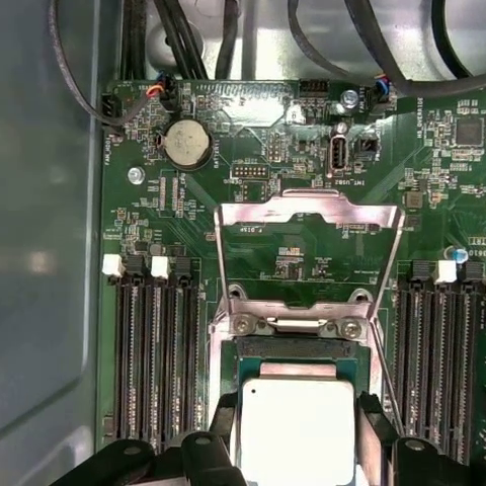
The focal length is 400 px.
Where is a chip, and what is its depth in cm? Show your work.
Pixel: (468, 127)
Endpoints: (469, 117), (469, 146)
Span in pixels = 146 - 117 = 29 px
Physical span: about 1.2 cm
Distance from the camera = focal length * physical span / span in pixels = 400 * 1.2 / 29 = 16.6 cm
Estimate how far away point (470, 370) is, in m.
0.17
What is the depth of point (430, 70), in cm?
18.6
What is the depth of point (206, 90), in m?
0.18
